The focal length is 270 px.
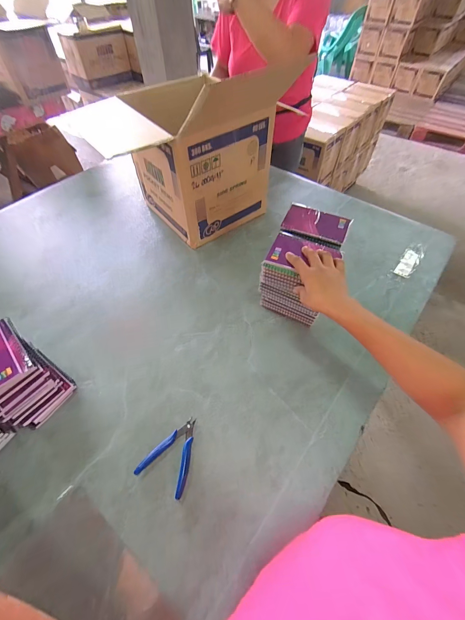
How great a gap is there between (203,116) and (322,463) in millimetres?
690

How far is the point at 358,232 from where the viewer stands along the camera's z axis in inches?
29.54

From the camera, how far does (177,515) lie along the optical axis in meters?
0.426

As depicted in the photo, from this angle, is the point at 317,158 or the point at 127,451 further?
the point at 317,158

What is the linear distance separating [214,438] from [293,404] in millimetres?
161

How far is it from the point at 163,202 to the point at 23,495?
2.340ft

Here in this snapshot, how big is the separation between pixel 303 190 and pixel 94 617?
3.673 feet

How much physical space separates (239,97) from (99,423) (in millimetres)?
716

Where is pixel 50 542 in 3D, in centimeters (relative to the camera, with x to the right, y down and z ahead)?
(-27.9, 35.7, 41.0)

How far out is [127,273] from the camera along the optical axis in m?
0.728

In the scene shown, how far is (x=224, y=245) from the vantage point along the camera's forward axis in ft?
2.556

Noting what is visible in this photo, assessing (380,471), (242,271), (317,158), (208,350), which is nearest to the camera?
(208,350)

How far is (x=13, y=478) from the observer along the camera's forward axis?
1.501 ft

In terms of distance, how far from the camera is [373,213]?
2.700ft

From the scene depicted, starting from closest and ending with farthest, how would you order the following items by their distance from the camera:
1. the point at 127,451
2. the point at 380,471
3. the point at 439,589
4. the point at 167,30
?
the point at 439,589, the point at 127,451, the point at 380,471, the point at 167,30

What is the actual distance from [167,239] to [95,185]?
21.97 inches

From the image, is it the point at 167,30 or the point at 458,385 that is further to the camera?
the point at 167,30

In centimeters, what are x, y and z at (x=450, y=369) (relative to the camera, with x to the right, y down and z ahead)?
(26.2, 7.2, 32.2)

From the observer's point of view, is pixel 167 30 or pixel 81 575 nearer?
pixel 81 575

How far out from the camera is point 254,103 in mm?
599

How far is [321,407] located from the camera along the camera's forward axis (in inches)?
20.08

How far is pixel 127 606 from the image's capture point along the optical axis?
36.9 centimetres

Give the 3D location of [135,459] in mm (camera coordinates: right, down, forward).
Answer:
(-172, 264, 471)
